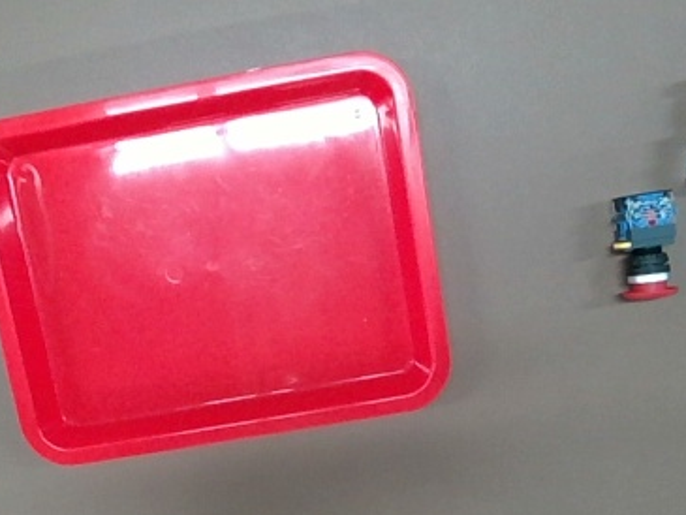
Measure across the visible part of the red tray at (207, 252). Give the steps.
True size ≈ 26.1 cm
Edges: (178, 86), (238, 437)
Apparent size = √((238 − 178)² + (437 − 86)²) = 356 px
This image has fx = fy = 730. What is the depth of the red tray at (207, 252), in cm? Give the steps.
Depth = focal length × true size ÷ apparent size = 730 × 26.1 ÷ 356 = 53.5 cm
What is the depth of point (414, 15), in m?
0.533
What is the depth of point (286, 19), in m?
0.535
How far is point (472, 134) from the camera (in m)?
0.545
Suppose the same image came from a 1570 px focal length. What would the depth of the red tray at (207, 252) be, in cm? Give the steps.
Depth = focal length × true size ÷ apparent size = 1570 × 26.1 ÷ 356 = 115.1 cm
